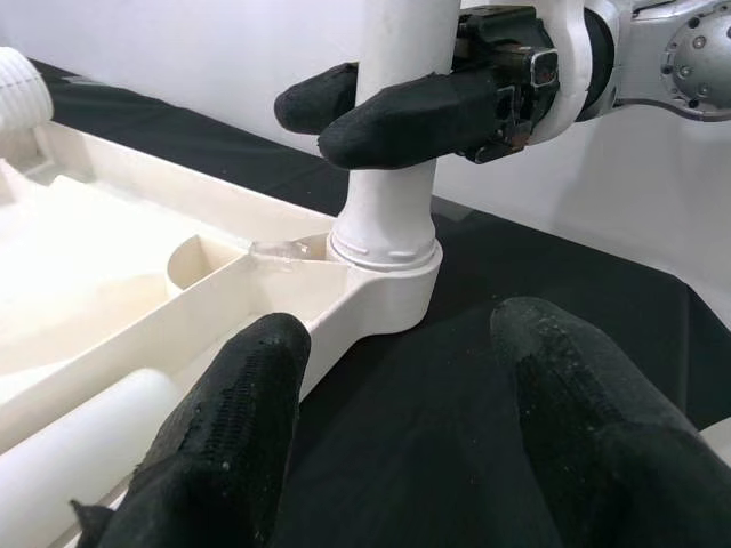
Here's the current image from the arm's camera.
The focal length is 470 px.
**Question:** Work out which of point (537, 65) and point (595, 345) is closer to the camera. Format: JSON
**Answer:** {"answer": "point (595, 345)"}

**Question:** is point (697, 41) nearer to camera compared to point (329, 136)
Format: JSON
**Answer:** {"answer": false}

**Question:** Length of the straight line joining point (160, 341) and point (537, 65) (centimeters)? Format: JSON
**Answer:** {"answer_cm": 17.7}

**Question:** depth of point (160, 341)
Measure in centimeters. Format: JSON
**Answer:** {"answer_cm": 17.9}

**Question:** I need to know which of point (618, 440) and point (490, 225) is farther from the camera. Format: JSON
**Answer:** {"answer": "point (490, 225)"}

**Question:** Give an estimate of the distance between point (490, 225) and point (618, 440). Measure in centimeters. Format: JSON
**Answer:** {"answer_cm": 31.4}

**Question:** If you stretched a string from point (595, 345) straight to point (329, 136), how long would it be (centimeters)? Format: JSON
**Answer:** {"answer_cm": 11.4}

